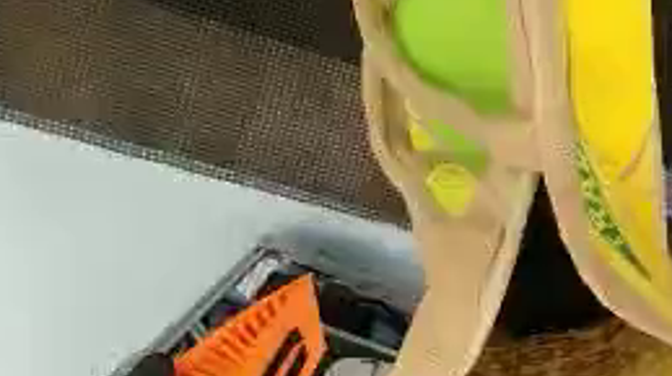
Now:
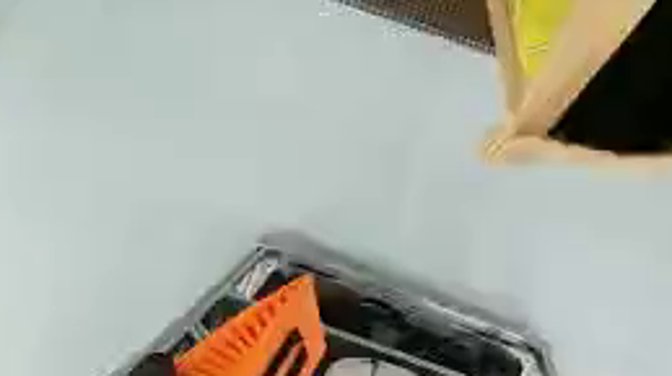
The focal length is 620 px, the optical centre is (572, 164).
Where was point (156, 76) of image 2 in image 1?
[121, 164]
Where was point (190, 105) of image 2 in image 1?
[155, 190]
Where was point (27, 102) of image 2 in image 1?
out of view
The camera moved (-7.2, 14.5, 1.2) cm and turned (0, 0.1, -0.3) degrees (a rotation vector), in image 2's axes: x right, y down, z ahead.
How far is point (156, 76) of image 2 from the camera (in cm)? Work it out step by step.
Match in image 1: (121, 164)
Lens distortion: small
Corrected for the turn = (121, 164) rotated by (0, -0.1, 0.3) degrees = (119, 162)
Parallax in y = 162 - 76 = 86 px
Pixels from centre = 162 - 164 = -2 px
Depth = (focal length * move down - pixels from centre * move ahead) / parallax = (620 * 14.5 - (-2) * 1.2) / 86 = (8990 - (-2.4)) / 86 = 8992.4 / 86 = 104.6 cm
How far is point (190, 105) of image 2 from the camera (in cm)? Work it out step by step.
Match in image 1: (155, 190)
Lens distortion: small
Corrected for the turn = (155, 190) rotated by (0, -0.1, 0.3) degrees = (153, 188)
Parallax in y = 188 - 105 = 83 px
Pixels from centre = 188 - 164 = 24 px
Depth = (focal length * move down - pixels from centre * move ahead) / parallax = (620 * 14.5 - 24 * 1.2) / 83 = (8990 - 28.8) / 83 = 8961.2 / 83 = 108.0 cm
